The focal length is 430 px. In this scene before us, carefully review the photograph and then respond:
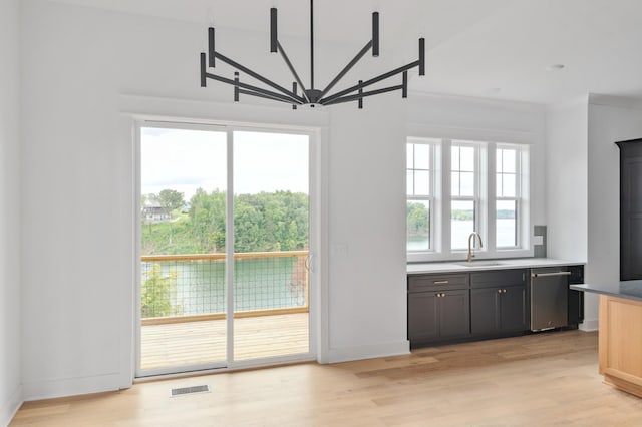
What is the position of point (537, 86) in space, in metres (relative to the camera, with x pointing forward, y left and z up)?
(5.16, -2.57, 1.51)

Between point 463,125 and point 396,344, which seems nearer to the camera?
point 396,344

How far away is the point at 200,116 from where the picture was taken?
3787mm

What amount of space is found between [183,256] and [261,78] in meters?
2.29

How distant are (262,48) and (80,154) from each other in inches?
71.4

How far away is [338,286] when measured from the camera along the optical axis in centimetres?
423

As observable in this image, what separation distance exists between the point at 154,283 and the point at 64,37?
2.13 metres

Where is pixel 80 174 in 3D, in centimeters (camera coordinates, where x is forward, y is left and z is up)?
(349, 194, 31)

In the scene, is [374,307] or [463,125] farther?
[463,125]

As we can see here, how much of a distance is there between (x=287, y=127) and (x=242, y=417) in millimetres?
2510

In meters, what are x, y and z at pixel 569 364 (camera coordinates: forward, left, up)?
(4.19, -2.40, -1.46)

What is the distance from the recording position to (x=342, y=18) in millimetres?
3717

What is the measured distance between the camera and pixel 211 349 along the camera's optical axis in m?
4.00

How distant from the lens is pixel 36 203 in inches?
133

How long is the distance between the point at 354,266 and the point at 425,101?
97.9 inches

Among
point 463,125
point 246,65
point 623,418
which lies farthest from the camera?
point 463,125

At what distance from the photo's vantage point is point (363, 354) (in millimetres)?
4316

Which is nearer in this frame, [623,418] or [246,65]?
[623,418]

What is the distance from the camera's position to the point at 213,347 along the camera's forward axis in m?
4.00

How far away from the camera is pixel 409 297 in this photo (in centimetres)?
466

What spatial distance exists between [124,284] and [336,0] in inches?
113

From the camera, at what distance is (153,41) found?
3672 millimetres

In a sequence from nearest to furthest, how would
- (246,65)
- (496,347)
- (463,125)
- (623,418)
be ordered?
1. (623,418)
2. (246,65)
3. (496,347)
4. (463,125)
